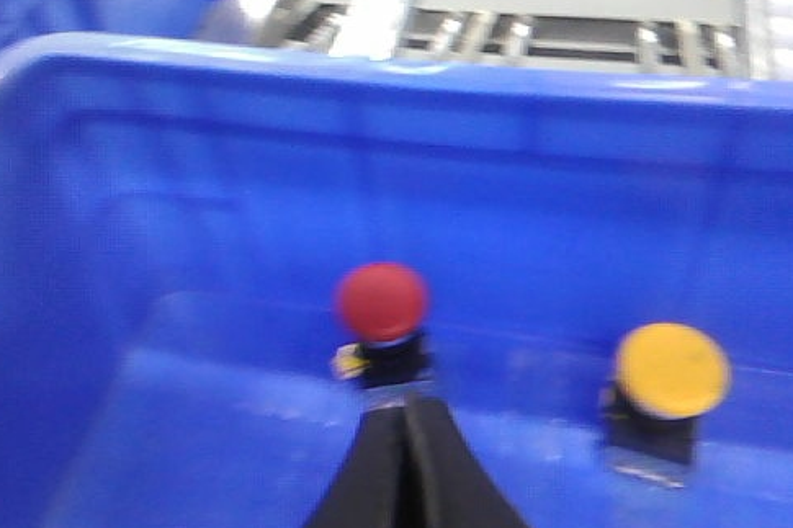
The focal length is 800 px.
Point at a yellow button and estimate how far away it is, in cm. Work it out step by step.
Position in the image: (674, 370)
Edges: (617, 370), (728, 370)
Size in pixels = 728 − 617 = 111 px
Real size ≈ 3.6 cm
Distance from the camera = focal length × real size / size in pixels = 800 × 3.6 / 111 = 25.9 cm
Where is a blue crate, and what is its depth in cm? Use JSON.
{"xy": [113, 242], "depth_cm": 35.9}
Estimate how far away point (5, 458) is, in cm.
30.9
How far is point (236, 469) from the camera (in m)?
0.34
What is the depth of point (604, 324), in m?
0.34
